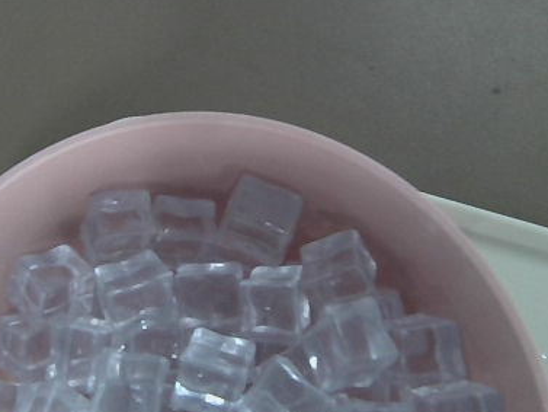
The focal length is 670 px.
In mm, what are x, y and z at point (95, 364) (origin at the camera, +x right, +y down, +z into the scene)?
(-62, 55, 229)

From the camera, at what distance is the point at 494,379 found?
0.210 m

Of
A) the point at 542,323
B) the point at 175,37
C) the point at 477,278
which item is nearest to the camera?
the point at 477,278

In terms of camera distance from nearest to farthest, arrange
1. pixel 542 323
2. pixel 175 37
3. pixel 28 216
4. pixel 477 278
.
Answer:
pixel 477 278 → pixel 28 216 → pixel 542 323 → pixel 175 37

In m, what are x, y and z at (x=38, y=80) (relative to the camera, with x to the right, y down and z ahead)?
(-0.112, -0.059, 0.309)

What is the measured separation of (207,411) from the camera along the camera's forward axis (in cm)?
22.5

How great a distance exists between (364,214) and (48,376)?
12.2 centimetres

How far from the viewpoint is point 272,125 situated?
7.94 inches

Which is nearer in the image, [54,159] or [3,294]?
[54,159]

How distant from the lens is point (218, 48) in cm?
31.1

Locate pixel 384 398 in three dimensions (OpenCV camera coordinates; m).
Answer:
(0.035, 0.061, 0.223)

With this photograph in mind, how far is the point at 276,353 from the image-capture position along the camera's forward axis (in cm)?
23.0

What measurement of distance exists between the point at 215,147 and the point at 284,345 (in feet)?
0.232

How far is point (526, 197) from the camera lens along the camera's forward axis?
0.300m

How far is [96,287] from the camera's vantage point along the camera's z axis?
0.237 metres

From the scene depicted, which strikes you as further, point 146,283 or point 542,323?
point 542,323

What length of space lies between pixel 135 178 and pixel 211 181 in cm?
2.7

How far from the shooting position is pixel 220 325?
236 millimetres

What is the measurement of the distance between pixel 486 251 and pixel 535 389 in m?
0.107

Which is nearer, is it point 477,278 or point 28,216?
point 477,278

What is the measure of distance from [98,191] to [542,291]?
0.187 metres

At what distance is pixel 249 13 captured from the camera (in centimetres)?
31.3

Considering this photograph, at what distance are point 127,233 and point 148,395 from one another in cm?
5.6
